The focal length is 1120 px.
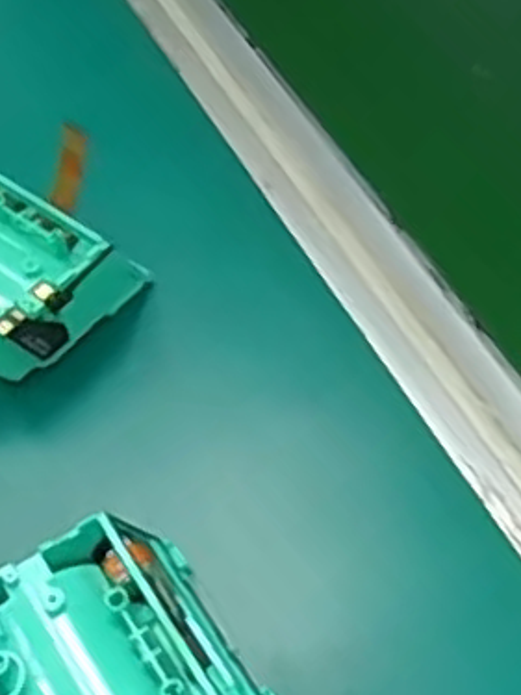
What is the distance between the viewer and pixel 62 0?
3.066 ft

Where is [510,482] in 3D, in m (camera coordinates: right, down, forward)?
(0.083, 0.045, 0.370)

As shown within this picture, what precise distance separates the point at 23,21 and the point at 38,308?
624 mm

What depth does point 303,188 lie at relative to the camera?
0.457 meters

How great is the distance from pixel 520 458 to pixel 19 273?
0.180m

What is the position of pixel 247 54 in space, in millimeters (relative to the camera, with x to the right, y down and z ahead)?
(-6, -133, 501)

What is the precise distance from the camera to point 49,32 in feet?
3.125

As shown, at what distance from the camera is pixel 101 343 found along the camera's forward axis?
42.3 cm

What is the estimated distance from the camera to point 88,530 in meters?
0.331

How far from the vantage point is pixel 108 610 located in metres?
0.316

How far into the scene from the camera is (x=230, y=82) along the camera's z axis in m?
0.485

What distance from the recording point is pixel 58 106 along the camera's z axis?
0.990m

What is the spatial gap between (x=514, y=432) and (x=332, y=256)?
108 millimetres

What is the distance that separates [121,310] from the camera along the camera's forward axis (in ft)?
1.387

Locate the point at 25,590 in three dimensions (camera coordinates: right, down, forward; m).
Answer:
(-0.066, 0.067, 0.320)
